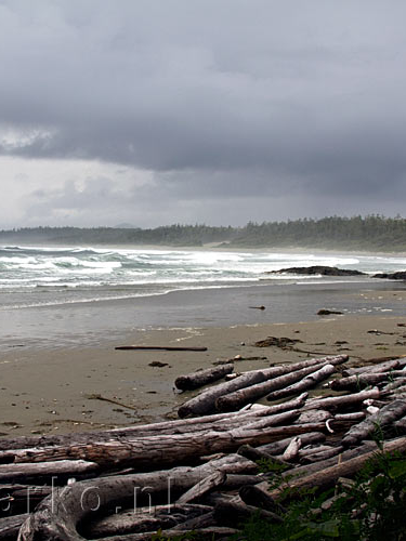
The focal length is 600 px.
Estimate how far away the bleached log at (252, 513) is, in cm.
317.6
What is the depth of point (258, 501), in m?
3.244
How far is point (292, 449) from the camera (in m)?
4.443
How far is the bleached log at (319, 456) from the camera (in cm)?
439.1
